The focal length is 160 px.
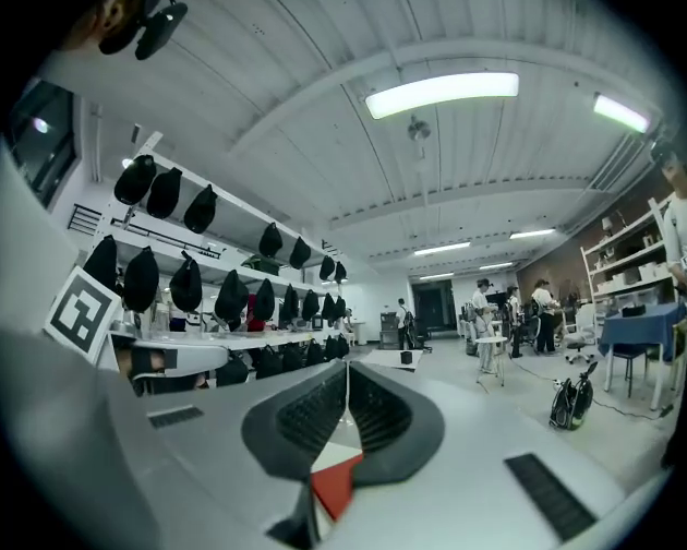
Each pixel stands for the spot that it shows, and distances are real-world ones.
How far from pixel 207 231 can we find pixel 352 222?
2.14 m

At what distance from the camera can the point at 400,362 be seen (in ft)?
5.22

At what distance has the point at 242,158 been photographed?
4.991 feet

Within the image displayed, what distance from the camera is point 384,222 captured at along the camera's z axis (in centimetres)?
305.2

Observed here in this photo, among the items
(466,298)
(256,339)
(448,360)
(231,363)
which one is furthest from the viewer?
(466,298)

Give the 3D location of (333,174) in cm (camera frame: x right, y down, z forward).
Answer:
(-13.9, -131.4, 196.0)

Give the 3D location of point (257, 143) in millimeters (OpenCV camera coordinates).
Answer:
(-925, -1420, 1401)

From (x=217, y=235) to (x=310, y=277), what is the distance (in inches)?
50.02

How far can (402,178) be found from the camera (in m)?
2.00

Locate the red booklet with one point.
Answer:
(336, 487)

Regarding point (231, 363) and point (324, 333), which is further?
point (324, 333)

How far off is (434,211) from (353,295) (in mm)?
3444

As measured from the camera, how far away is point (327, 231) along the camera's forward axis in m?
3.01

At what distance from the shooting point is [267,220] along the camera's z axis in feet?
3.66

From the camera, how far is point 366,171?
1930mm

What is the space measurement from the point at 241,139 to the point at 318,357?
210.8cm

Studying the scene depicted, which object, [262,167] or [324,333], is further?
[262,167]

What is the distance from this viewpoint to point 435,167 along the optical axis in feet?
5.76
